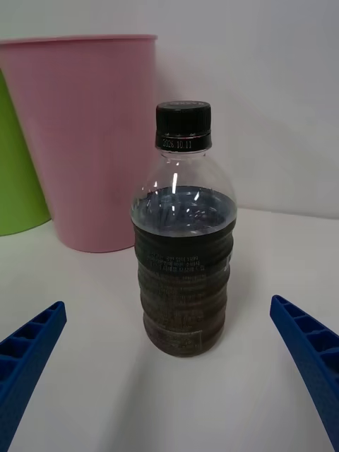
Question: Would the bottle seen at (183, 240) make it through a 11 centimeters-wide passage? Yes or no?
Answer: yes

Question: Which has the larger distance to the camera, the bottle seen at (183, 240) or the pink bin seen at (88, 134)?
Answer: Probably the pink bin.

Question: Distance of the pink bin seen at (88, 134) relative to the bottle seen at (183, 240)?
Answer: roughly 17 centimeters

